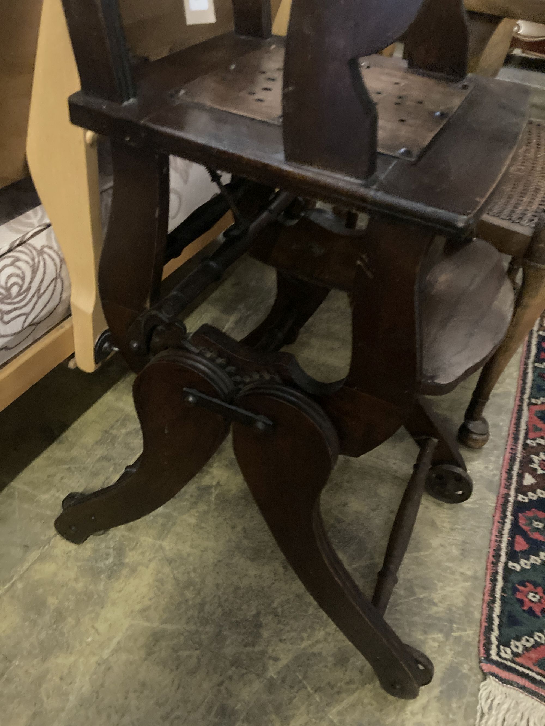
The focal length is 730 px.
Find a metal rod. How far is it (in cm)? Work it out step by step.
Pixel: (402, 528)
Opposite edges: (379, 612), (430, 438)
Apparent span = sqrt((430 - 379)**2 + (612 - 438)**2) = 181 px
Actual span ~ 21.9 cm
Depth = focal length * actual span / apparent span = 730 * 21.9 / 181 = 88.3 cm
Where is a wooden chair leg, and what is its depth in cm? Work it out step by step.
Pixel: (301, 525)
Opposite edges: (251, 388), (399, 697)
Apparent span = sqrt((399 - 251)**2 + (697 - 388)**2) = 343 px
Actual span ~ 34.7 cm
Depth = focal length * actual span / apparent span = 730 * 34.7 / 343 = 73.9 cm
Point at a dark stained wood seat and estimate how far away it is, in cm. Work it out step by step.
Pixel: (263, 138)
Opposite edges: (74, 95), (506, 160)
Apparent span = sqrt((506 - 74)**2 + (160 - 95)**2) = 437 px
Actual span ~ 37.0 cm
Depth = focal length * actual span / apparent span = 730 * 37.0 / 437 = 61.8 cm
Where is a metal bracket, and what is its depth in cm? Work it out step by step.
Pixel: (227, 410)
Opposite edges: (184, 392), (272, 428)
Apparent span = sqrt((272 - 184)**2 + (428 - 392)**2) = 95 px
Actual span ~ 8.8 cm
Depth = focal length * actual span / apparent span = 730 * 8.8 / 95 = 67.6 cm
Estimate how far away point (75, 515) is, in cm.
89.9
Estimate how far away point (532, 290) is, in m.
0.926
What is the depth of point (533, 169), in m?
1.035
